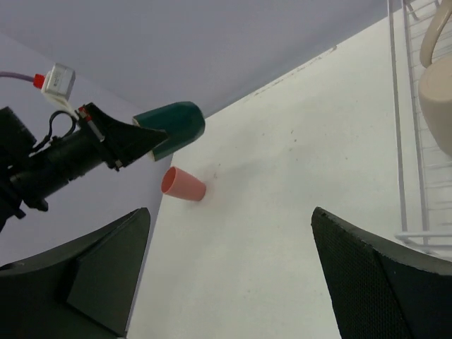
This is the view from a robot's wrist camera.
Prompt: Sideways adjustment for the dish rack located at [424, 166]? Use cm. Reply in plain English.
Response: Maybe 26.2 cm to the right.

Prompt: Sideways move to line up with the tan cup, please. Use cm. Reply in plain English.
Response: From here, 18.7 cm to the right.

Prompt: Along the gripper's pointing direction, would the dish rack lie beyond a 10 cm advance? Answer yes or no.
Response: yes

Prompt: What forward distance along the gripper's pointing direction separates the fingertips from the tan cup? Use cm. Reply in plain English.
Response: Roughly 14.3 cm ahead of the tips.

